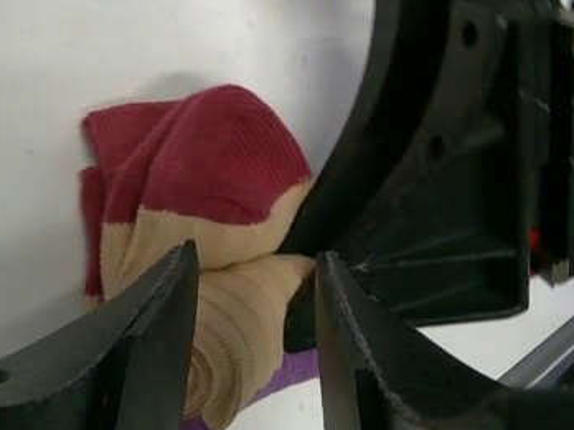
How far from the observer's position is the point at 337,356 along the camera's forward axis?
0.325ft

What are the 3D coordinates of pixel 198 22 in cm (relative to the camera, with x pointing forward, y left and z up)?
(23.2, 3.2, 7.0)

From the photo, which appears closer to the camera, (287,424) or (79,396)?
(79,396)

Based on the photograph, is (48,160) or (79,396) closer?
(79,396)

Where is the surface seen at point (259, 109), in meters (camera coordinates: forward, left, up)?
(0.217, 0.009, 0.036)

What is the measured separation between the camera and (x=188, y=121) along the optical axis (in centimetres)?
20.2

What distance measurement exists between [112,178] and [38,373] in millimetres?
126

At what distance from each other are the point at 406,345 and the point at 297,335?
11.4 centimetres

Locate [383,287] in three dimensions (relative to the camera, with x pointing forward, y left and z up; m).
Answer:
(0.206, -0.030, -0.023)

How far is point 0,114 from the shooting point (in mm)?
183

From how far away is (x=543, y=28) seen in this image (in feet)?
0.55

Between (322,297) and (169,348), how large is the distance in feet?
0.11

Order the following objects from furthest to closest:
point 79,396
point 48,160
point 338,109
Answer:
point 338,109 > point 48,160 > point 79,396

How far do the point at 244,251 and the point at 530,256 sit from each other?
93 mm

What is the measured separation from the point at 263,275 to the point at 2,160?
84 mm

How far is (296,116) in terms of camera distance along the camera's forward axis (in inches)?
10.40

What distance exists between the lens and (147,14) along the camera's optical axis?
0.714ft

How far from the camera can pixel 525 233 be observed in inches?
7.66

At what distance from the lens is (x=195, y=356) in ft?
0.58

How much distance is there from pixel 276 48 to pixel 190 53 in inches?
1.70

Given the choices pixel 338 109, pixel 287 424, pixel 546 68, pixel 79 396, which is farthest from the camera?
pixel 338 109

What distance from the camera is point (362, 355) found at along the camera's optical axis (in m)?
0.09

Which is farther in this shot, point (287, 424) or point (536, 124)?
point (287, 424)
